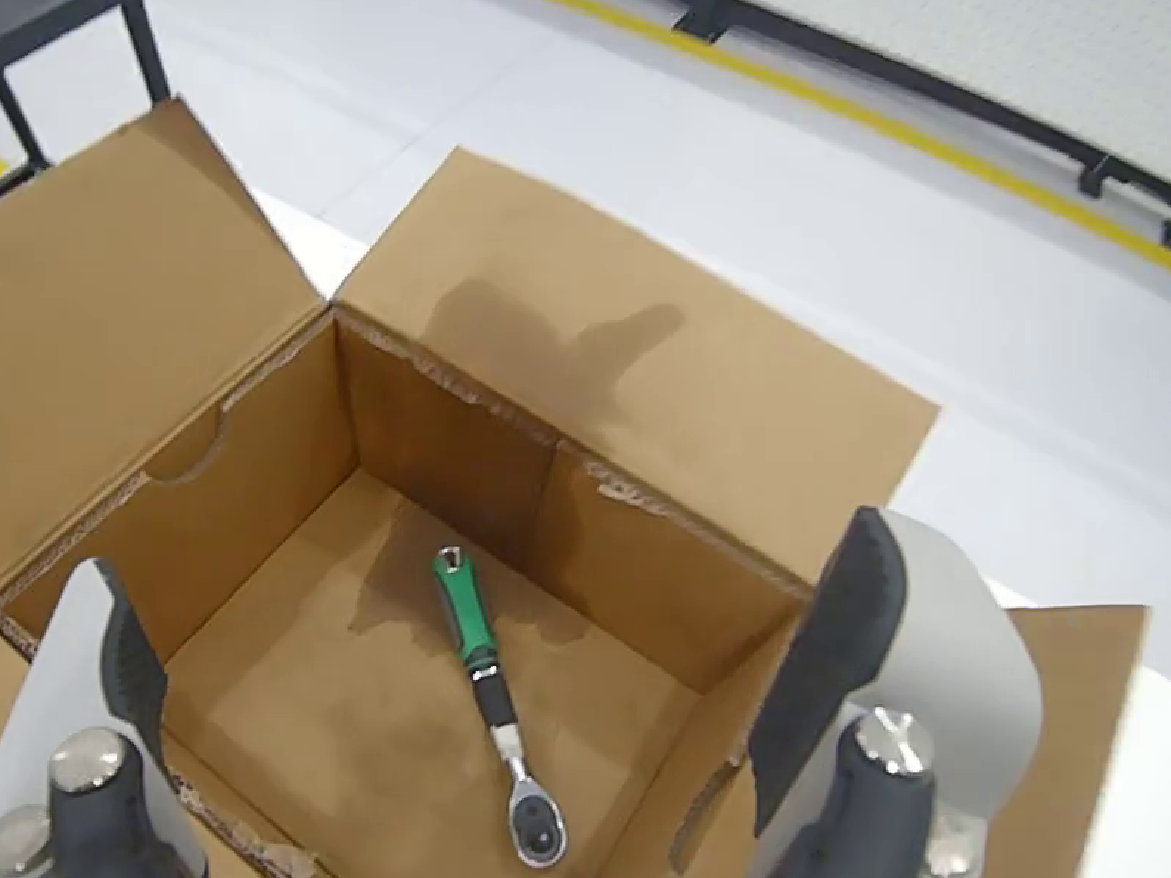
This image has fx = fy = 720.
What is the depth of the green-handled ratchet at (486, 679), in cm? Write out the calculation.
Physical size ~ 19.6 cm
Edge pixels: (443, 547), (549, 866)
Size in pixels = sqrt((549 - 443)**2 + (866 - 547)**2) = 336 px
Distance from the camera = focal length * physical size / size in pixels = 720 * 19.6 / 336 = 42.0 cm
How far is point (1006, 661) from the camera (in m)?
0.077
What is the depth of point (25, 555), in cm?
31.1
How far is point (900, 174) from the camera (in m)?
1.817
